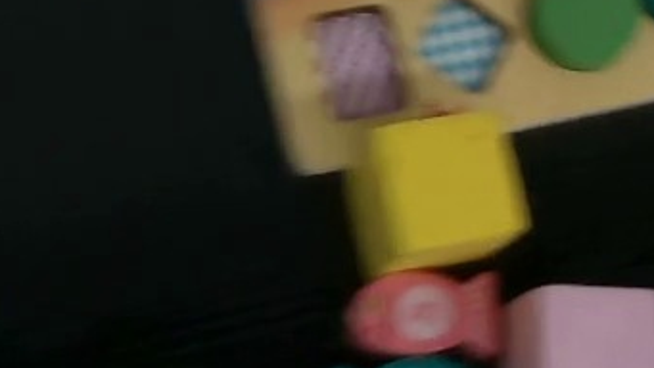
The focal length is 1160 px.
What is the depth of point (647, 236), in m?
0.35
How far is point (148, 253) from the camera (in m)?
0.33
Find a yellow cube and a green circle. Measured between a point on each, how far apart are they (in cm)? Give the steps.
Yellow cube: pixel (434, 184), depth ≈ 32.1 cm
Green circle: pixel (583, 12), depth ≈ 35.5 cm
Difference across the image ≈ 7.2 cm
Depth difference = 35.5 − 32.1 = 3.4 cm
Straight-line distance = √(difference across the image² + depth difference²) = √(7.2² + 3.4²) = 8.0 cm
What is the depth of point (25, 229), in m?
0.33
